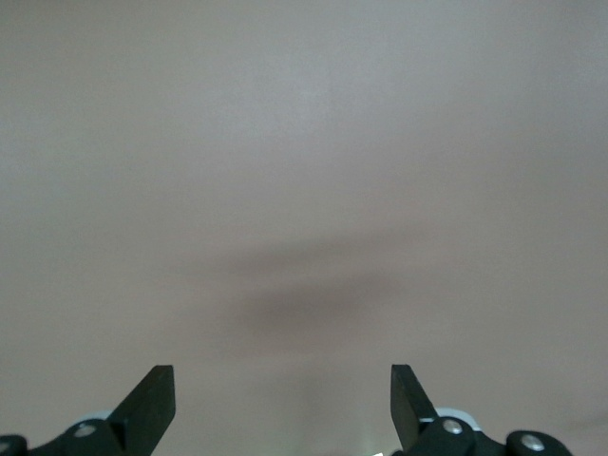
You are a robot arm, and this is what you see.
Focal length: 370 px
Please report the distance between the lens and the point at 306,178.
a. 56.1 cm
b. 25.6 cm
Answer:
a. 56.1 cm
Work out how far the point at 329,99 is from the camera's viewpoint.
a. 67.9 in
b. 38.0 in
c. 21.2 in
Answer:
c. 21.2 in
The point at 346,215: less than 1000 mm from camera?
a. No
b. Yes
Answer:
b. Yes
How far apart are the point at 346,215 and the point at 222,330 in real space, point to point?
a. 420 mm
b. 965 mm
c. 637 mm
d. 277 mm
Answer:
d. 277 mm
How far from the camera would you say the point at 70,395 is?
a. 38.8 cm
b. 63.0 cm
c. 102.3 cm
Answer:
b. 63.0 cm
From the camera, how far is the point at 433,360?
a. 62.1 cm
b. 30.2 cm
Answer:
a. 62.1 cm
